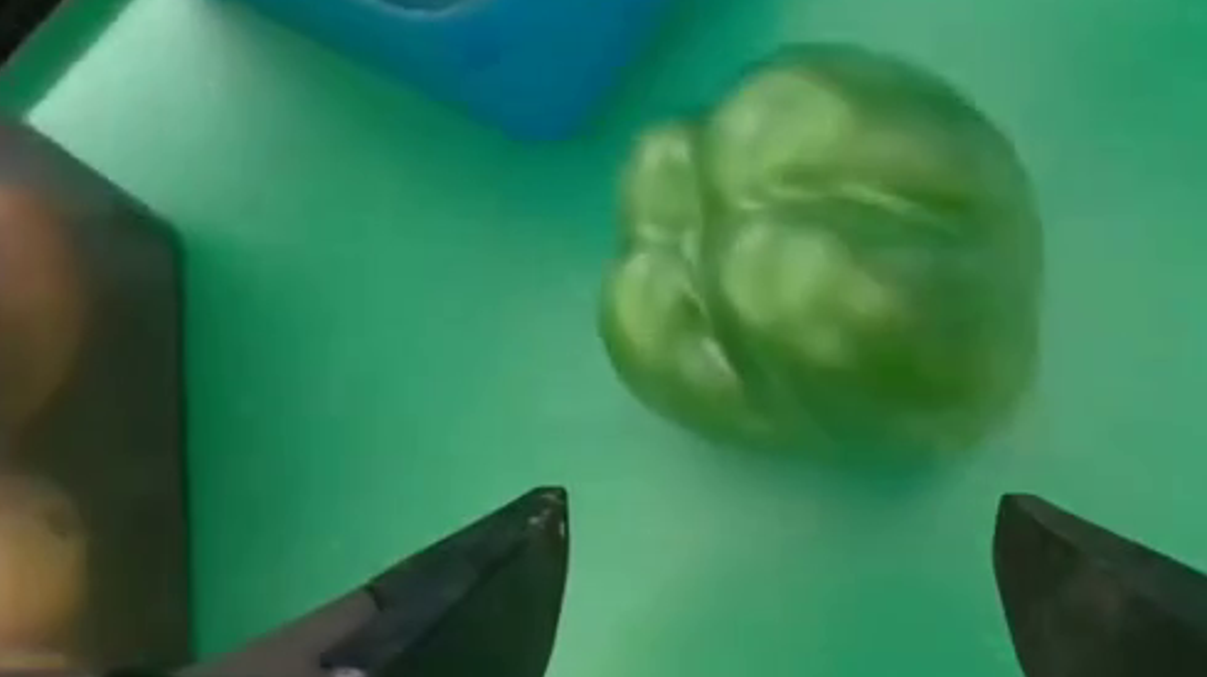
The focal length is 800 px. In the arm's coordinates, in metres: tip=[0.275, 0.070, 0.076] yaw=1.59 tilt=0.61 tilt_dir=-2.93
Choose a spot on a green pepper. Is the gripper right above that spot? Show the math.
Green pepper: at (823, 291)
Where the gripper would land: (798, 561)
Gap right in the image ≈ 0.008 m
Gap up in the image ≈ 0.038 m
Image right, in the arm's axes = (cos(yaw), sin(yaw)) = (cos(1.59), sin(1.59)) = (-0.019, 1.000)
Image up, in the arm's axes = (-sin(yaw), cos(yaw)) = (-1.000, -0.019)
Move = gap right · image right + gap up · image up = 0.008 · (-0.019, 1.000) + 0.038 · (-1.000, -0.019) = (-0.038, 0.007) m
Target = tip + move = (0.275, 0.070) + (-0.038, 0.007) = (0.237, 0.077) m
Length of the move = √((-0.038)² + 0.007²) = 0.039 m
Lined up (within 0.02 m)? 0.039 ≥ 0.02, so no
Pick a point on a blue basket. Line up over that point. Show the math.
Blue basket: at (511, 25)
Where the gripper would land: (798, 561)
Gap right in the image ≈ -0.062 m
Gap up in the image ≈ 0.119 m
Image right, in the arm's axes = (cos(yaw), sin(yaw)) = (cos(1.59), sin(1.59)) = (-0.019, 1.000)
Image up, in the arm's axes = (-sin(yaw), cos(yaw)) = (-1.000, -0.019)
Move = gap right · image right + gap up · image up = -0.062 · (-0.019, 1.000) + 0.119 · (-1.000, -0.019) = (-0.118, -0.064) m
Target = tip + move = (0.275, 0.070) + (-0.118, -0.064) = (0.157, 0.006) m
Length of the move = √((-0.118)² + (-0.064)²) = 0.134 m
Lined up already (within 0.02 m)? 0.134 ≥ 0.02, so no
